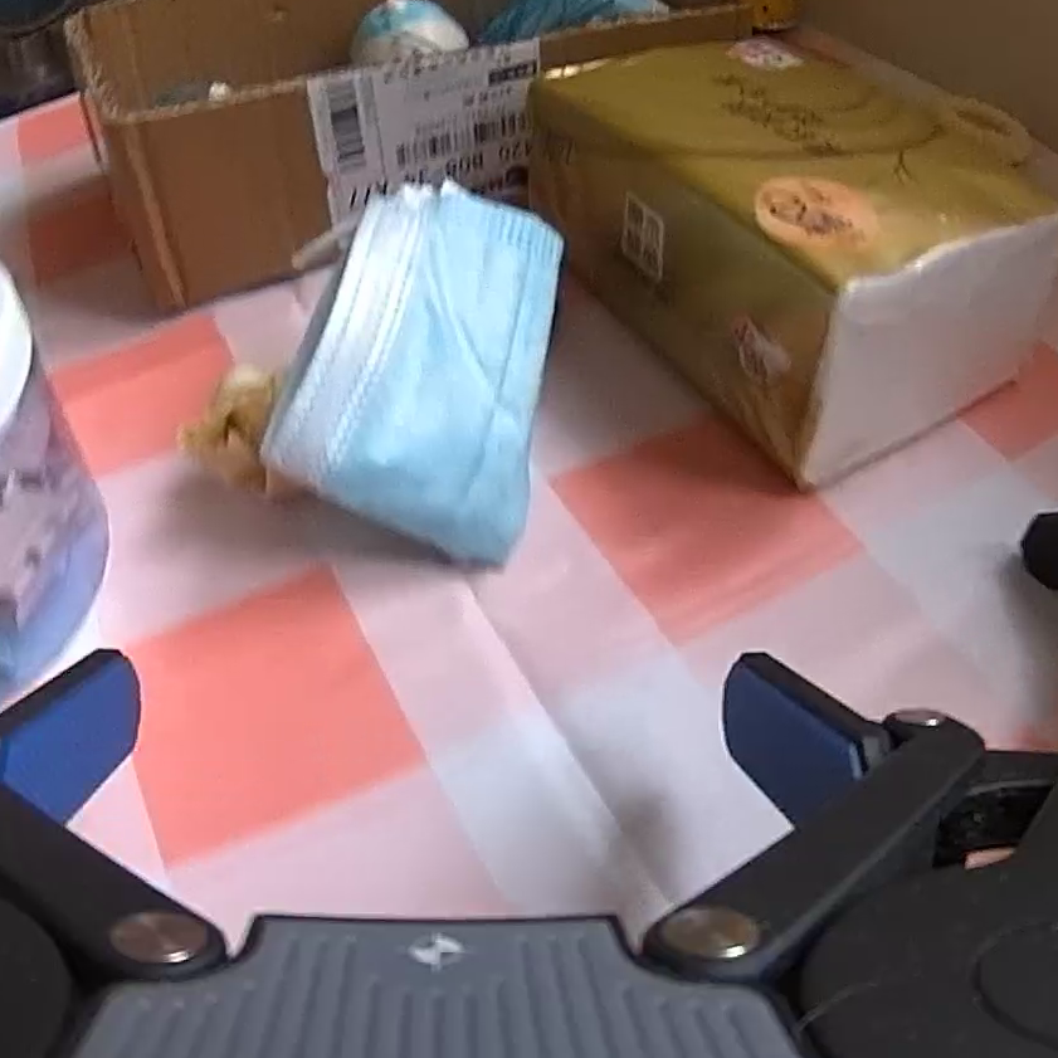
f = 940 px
Suppose a cable pulls the light-blue surgical mask and the round blue-and-white plush toy toward the lens at the same speed. Does the round blue-and-white plush toy arrive first? -> No
If only the right half of the picture were kept, would the part of the brown cardboard box near <218, 186> be cropped out? -> Yes
